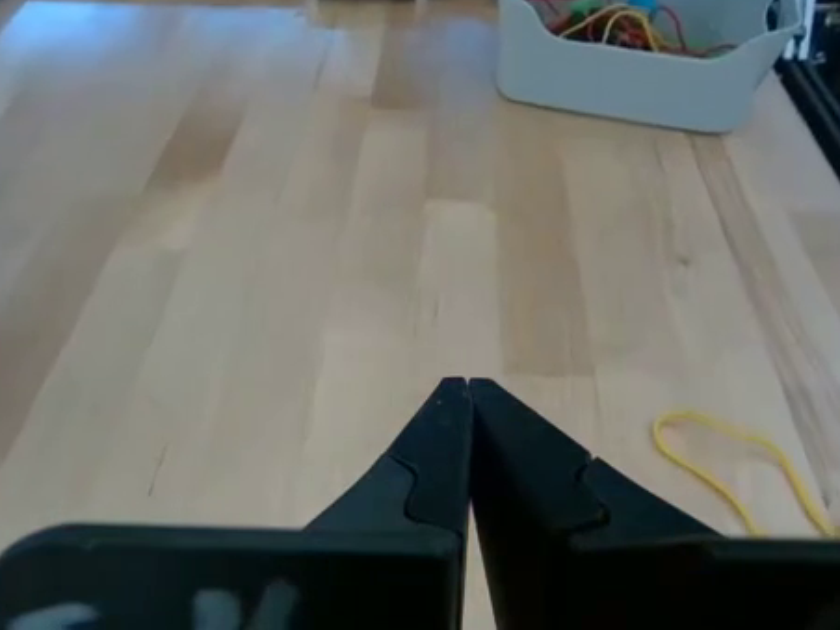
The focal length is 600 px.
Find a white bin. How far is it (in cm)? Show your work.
Position in the image: (668, 90)
Endpoints: (500, 46), (783, 46)
Size in the image = 783 - 500 = 283 px
Actual size ≈ 18.0 cm
Depth = focal length × actual size / size in the image = 600 × 18.0 / 283 = 38.2 cm
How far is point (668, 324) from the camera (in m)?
0.329
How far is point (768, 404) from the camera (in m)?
0.298
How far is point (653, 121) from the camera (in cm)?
43.9
